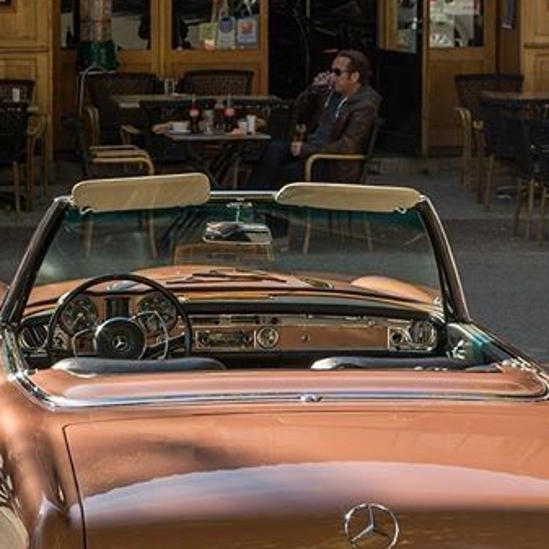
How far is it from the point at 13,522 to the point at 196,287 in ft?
5.97

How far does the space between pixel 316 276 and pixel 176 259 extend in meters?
0.42

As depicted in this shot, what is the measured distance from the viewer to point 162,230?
645 cm

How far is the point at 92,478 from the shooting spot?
4.67 meters

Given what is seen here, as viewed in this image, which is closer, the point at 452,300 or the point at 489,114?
the point at 452,300

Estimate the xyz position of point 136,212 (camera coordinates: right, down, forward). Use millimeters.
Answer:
(-394, -176, 6281)

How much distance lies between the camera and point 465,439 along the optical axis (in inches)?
196

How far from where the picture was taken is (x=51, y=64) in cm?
1852

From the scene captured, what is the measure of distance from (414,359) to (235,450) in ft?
3.78

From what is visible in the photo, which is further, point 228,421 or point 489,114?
point 489,114

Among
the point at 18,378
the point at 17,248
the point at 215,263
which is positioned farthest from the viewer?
the point at 17,248

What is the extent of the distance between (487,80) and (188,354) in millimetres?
12791

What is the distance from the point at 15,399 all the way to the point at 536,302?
25.6ft

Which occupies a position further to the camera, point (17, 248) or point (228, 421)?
point (17, 248)

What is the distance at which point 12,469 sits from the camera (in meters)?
4.85

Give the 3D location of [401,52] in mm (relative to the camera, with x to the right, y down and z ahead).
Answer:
(1172, -2043, 20312)

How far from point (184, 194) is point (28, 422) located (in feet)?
4.35

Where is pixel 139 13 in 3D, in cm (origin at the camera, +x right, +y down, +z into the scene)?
(-120, -231, 1953)

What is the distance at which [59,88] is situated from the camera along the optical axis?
19307mm

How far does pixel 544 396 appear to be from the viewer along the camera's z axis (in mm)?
5358

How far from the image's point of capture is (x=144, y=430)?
4938 mm

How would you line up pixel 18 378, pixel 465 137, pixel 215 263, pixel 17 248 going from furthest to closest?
pixel 465 137, pixel 17 248, pixel 215 263, pixel 18 378

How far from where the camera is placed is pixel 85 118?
18675mm
